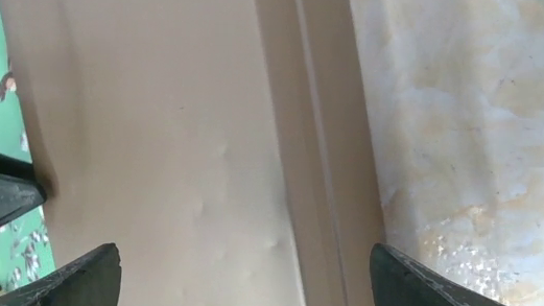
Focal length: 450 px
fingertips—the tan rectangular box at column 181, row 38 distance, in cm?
9.1 centimetres

